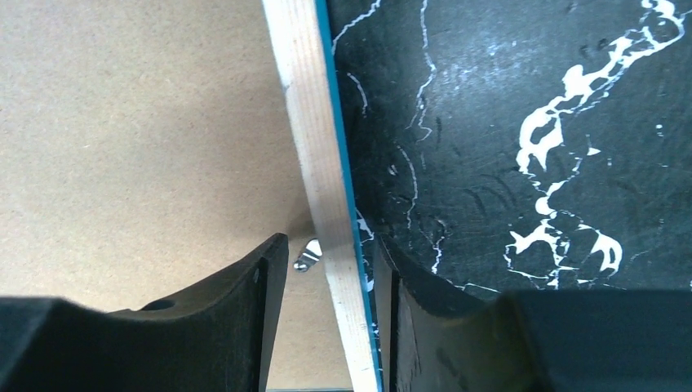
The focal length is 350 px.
Q: Please compute the straight-line distance between the point at (165, 303) and the point at (531, 287). Give it in inches. Leave out the unit.
A: 6.7
Q: Please compute the straight-line distance between the point at (125, 102) and the point at (466, 64). Give it in inches. Leave out the unit.
A: 4.7
Q: Please compute the straight-line distance between the point at (144, 214) and the point at (111, 226). Give it in inches. Leave out the unit.
A: 0.8
